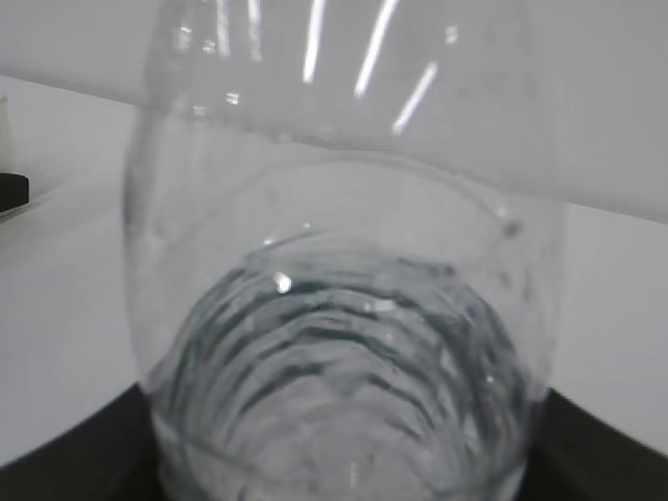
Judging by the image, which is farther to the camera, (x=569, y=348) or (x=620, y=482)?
(x=569, y=348)

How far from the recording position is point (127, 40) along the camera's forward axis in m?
0.55

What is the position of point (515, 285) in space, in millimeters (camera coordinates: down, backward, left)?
(35, -335, -116)

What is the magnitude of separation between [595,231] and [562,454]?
36.7cm

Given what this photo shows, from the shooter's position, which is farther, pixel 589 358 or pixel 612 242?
pixel 612 242

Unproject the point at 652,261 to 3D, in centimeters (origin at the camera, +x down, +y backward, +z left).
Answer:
(2.1, -36.1, -22.1)

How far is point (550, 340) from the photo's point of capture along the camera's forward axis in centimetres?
29.4

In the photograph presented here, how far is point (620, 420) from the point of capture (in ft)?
0.82

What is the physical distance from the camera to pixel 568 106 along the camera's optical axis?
0.41 m

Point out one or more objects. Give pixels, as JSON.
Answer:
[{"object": "bottle", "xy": [344, 314]}]

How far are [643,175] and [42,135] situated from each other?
55.1 cm

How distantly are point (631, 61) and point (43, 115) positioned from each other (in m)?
0.56

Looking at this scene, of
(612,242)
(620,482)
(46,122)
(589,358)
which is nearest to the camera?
(620,482)

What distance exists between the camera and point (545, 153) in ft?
1.37

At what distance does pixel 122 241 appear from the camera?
1.198 feet

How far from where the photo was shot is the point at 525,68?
397 mm

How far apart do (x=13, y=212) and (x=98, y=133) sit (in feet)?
0.52

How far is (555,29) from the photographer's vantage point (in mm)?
383
